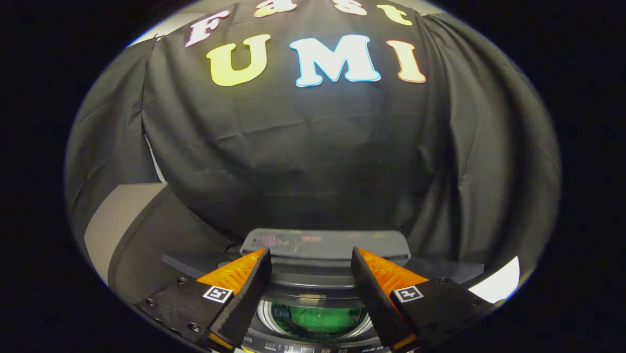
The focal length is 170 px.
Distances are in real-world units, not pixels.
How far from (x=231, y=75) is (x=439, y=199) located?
1.287 meters

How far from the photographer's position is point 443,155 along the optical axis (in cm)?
70.9

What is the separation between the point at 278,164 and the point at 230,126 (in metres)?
0.316

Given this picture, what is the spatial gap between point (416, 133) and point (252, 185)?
89.6 cm

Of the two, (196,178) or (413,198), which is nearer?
(196,178)

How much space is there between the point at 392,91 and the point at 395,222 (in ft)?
3.070

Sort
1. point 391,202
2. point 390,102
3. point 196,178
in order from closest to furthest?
point 390,102, point 196,178, point 391,202

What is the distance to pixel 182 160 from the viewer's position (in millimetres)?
744

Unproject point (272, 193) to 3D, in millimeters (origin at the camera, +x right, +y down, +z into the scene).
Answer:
(-209, 100, 868)

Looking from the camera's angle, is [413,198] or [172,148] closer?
[172,148]

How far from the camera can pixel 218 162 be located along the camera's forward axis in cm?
79.0

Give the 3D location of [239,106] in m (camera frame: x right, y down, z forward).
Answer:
(-0.334, -0.371, 0.669)

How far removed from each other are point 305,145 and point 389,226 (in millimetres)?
838

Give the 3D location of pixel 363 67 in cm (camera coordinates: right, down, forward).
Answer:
(20.8, -53.3, 56.0)

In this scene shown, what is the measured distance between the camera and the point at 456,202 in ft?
1.955

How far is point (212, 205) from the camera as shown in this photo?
89.5 centimetres

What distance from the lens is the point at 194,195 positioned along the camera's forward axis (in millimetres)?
841

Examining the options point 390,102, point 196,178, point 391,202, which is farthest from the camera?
point 391,202

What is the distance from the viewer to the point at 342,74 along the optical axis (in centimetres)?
58.5

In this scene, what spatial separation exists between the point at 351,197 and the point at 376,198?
0.149m

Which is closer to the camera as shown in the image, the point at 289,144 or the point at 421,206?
the point at 289,144

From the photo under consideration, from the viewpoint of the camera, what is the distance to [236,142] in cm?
74.6

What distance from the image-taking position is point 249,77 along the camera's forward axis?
0.613 metres
